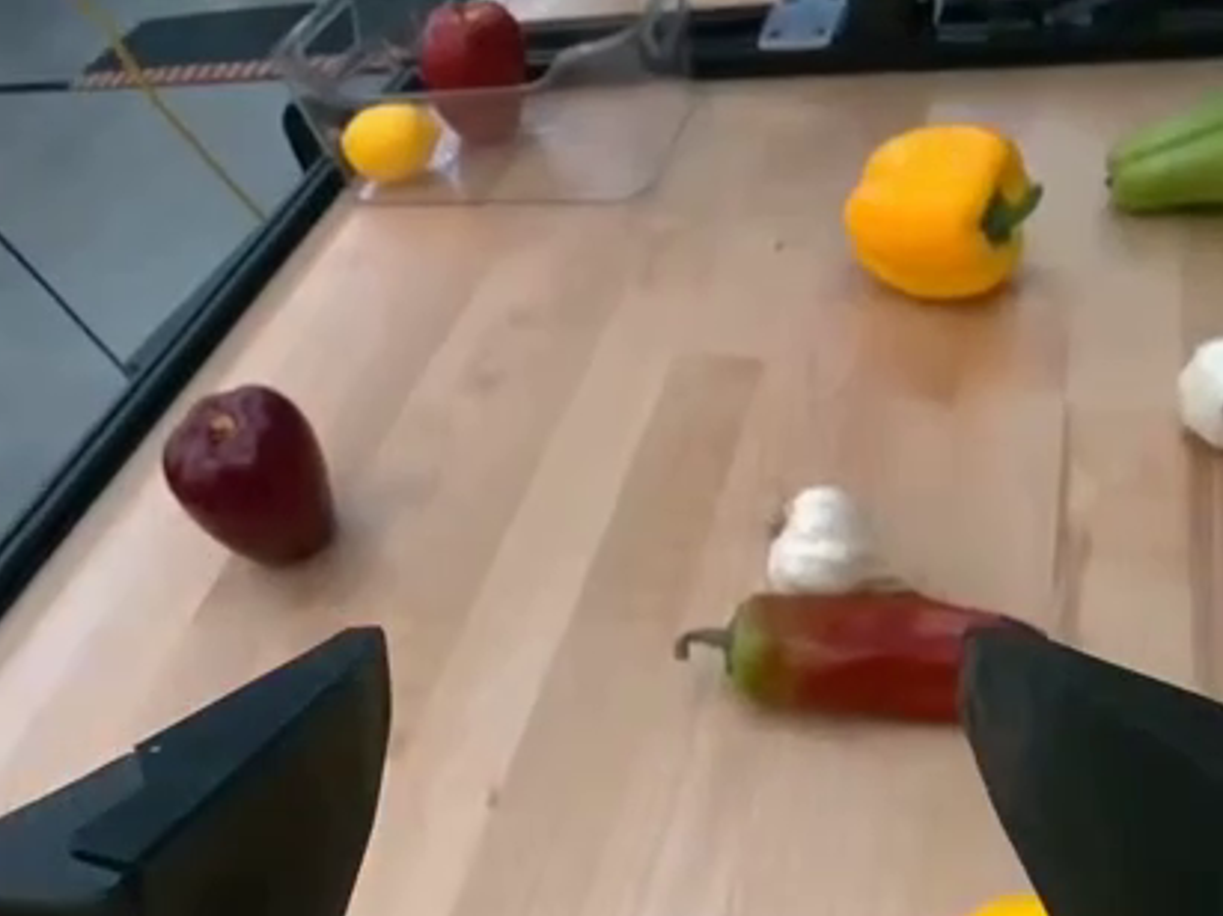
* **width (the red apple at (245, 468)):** 7 cm
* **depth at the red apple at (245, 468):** 42 cm
